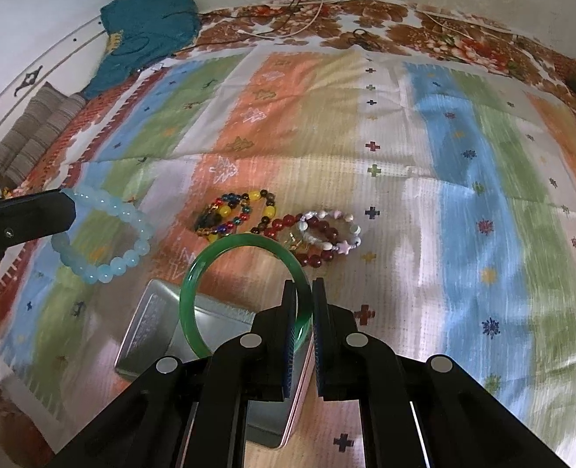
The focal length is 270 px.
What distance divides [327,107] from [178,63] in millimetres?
517

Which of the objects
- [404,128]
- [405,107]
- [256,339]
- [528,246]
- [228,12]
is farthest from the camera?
[228,12]

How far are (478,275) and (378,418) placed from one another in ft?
0.824

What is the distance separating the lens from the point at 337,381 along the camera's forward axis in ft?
0.212

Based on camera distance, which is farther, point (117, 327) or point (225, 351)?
point (117, 327)

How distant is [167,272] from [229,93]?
1.146 ft

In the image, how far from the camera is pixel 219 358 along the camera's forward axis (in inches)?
2.77

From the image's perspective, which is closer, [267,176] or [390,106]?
[267,176]

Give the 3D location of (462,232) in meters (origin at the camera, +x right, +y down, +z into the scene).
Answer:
(0.190, 0.000, 0.252)

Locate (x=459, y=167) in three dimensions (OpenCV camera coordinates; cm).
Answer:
(22.2, -8.5, 29.4)

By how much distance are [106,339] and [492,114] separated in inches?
26.79

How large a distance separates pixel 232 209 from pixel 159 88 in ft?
1.498

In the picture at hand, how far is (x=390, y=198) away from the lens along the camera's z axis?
0.927ft

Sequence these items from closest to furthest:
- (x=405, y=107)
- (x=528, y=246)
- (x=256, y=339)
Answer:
(x=256, y=339) → (x=528, y=246) → (x=405, y=107)

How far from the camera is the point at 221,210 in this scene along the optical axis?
310 mm

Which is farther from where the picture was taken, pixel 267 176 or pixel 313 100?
pixel 313 100

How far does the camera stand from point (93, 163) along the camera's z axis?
0.408 meters

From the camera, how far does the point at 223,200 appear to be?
319 mm

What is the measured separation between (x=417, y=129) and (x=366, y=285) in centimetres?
25.3

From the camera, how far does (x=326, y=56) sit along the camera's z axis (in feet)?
1.635

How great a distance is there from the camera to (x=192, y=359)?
21.9cm

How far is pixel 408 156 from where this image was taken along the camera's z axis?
31.7 cm

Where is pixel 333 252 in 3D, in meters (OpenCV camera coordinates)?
(0.045, 0.019, 0.266)
